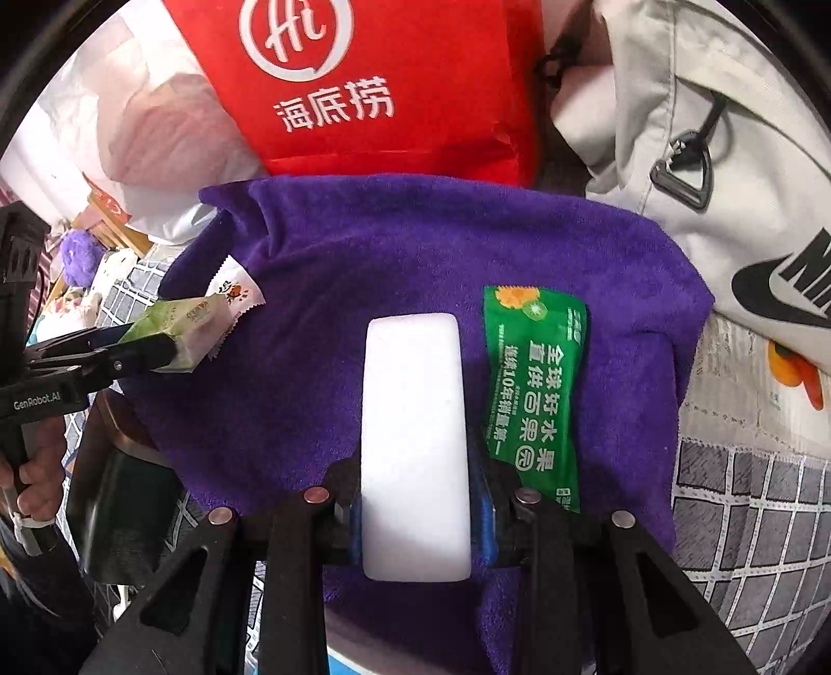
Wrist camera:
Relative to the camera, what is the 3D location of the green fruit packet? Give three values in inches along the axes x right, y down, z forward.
2.0, 0.5, 5.3
